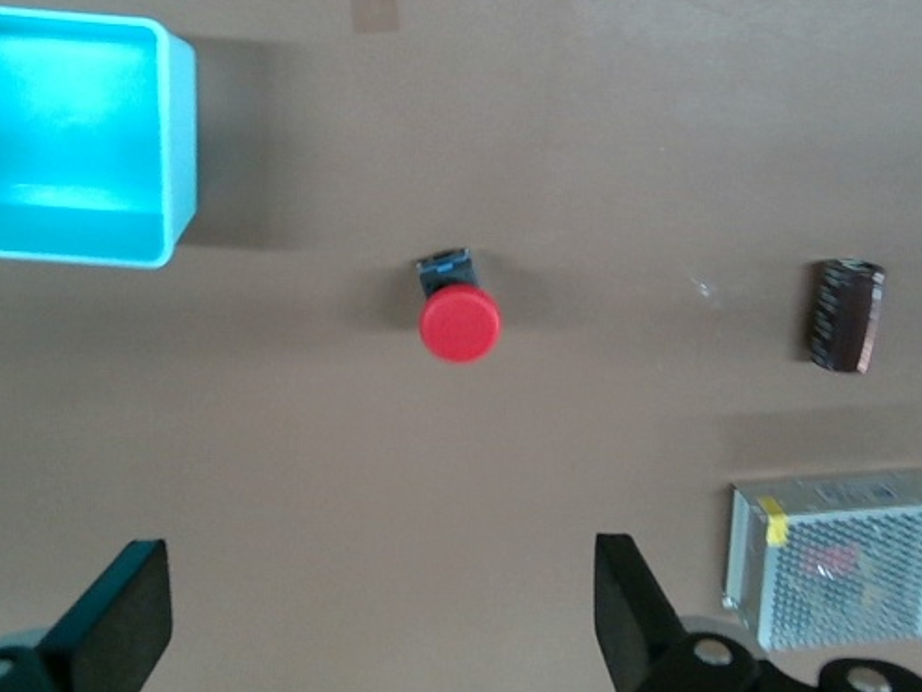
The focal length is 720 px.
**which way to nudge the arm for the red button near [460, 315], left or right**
Easy: right.

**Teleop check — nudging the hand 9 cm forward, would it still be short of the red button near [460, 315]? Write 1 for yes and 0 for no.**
1

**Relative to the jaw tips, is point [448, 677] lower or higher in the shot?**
In the shot, point [448, 677] appears lower than the jaw tips.

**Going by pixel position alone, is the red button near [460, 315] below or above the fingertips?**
In the image, the red button near [460, 315] is above the fingertips.

